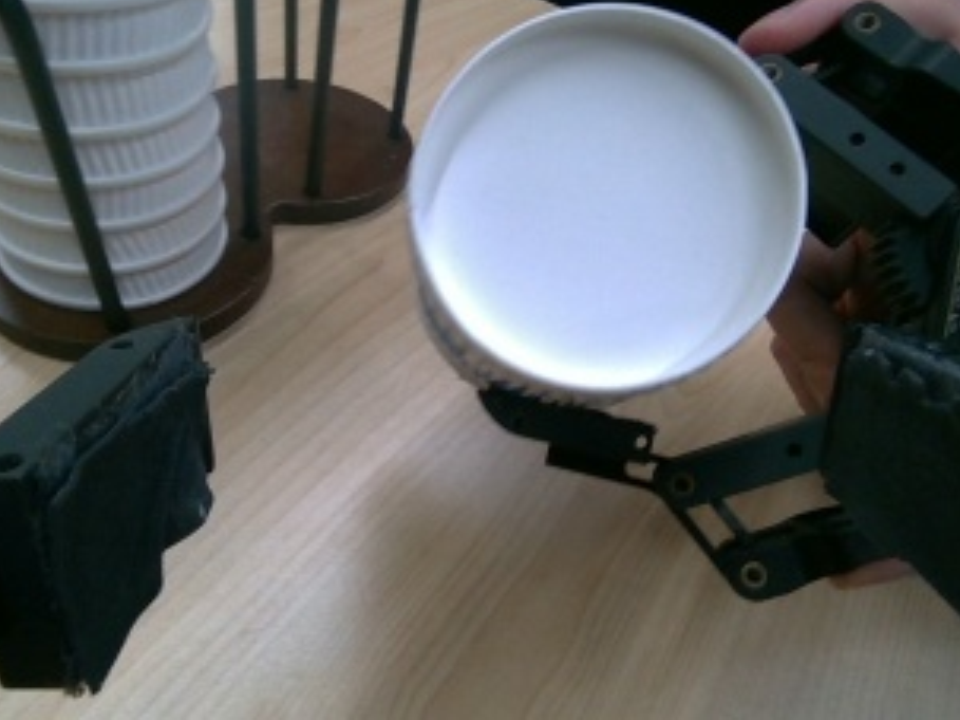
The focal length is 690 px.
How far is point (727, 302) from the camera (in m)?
0.101
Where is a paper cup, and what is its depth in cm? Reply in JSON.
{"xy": [606, 172], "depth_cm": 10.6}
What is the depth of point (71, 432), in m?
0.068
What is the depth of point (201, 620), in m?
0.179
